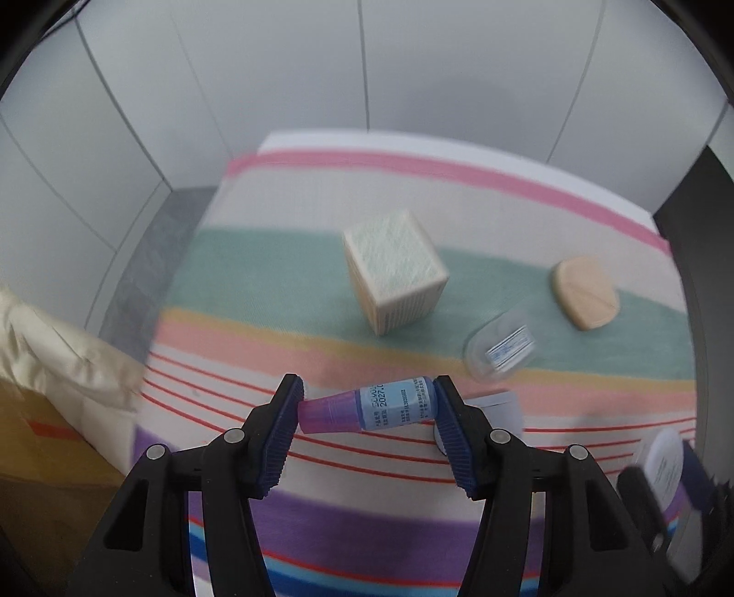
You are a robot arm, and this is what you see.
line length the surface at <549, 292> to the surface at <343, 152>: 9.9 in
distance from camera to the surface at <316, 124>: 24.7 in
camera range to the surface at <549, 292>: 7.9 in
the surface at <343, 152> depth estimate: 10.8 in
